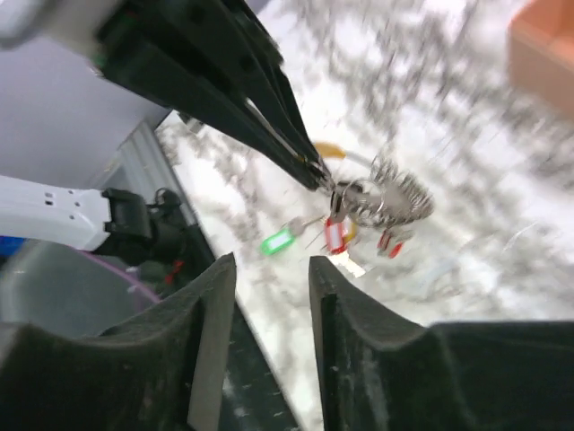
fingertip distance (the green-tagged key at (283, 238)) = 31.5 centimeters
